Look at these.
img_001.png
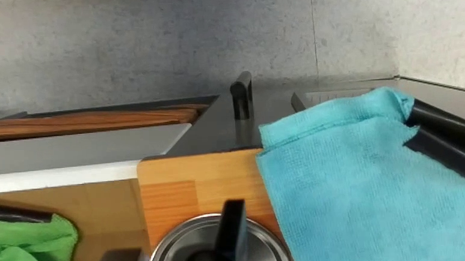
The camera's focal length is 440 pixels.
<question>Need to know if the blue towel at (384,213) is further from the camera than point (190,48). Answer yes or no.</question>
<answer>no</answer>
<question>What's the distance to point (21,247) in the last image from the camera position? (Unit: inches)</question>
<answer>16.0 inches</answer>
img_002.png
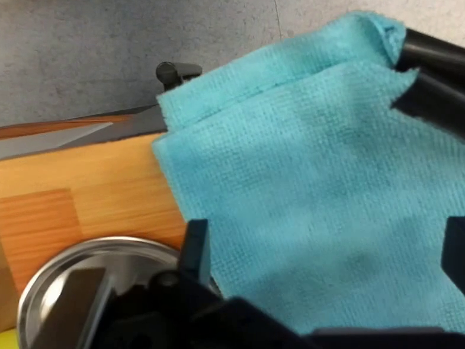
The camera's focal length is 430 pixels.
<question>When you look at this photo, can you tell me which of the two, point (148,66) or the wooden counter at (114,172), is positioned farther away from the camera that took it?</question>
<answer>point (148,66)</answer>
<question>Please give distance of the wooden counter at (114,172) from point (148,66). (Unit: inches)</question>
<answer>23.2 inches</answer>
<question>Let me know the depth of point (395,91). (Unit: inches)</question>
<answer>6.9 inches</answer>
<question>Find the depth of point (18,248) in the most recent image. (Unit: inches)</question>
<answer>8.3 inches</answer>
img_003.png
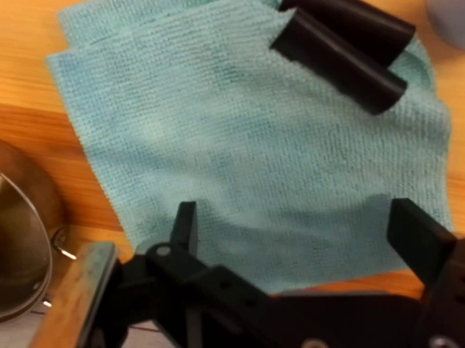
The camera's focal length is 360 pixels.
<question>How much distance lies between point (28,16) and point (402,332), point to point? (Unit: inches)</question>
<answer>7.4 inches</answer>
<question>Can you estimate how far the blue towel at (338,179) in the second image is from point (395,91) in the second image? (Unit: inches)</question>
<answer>1.9 inches</answer>
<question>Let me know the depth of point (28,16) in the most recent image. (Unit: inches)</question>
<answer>6.4 inches</answer>
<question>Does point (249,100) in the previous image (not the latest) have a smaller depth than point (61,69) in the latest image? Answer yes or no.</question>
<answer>no</answer>
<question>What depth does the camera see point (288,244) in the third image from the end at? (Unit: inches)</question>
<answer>12.2 inches</answer>
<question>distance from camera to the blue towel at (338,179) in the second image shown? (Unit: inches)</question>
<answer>7.9 inches</answer>
